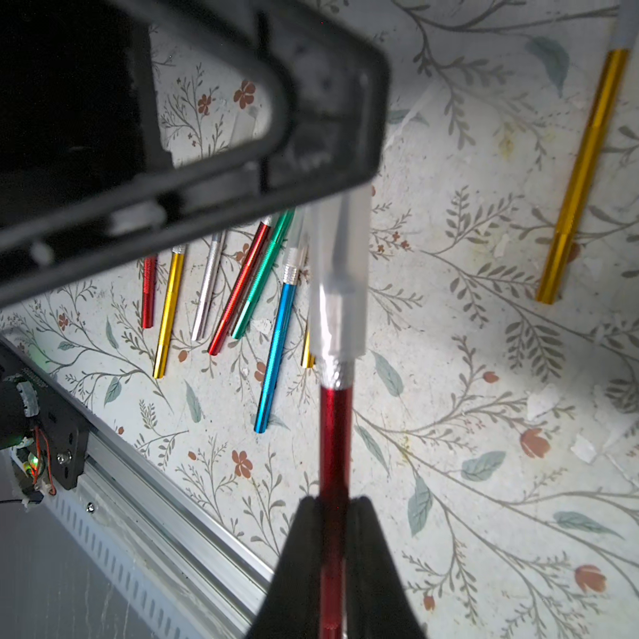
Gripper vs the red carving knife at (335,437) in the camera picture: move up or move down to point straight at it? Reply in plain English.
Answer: The gripper, to aim squarely at the red carving knife at (335,437), must move in the image up.
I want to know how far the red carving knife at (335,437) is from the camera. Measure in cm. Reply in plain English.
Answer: The red carving knife at (335,437) lies at roughly 7.8 cm from the camera.
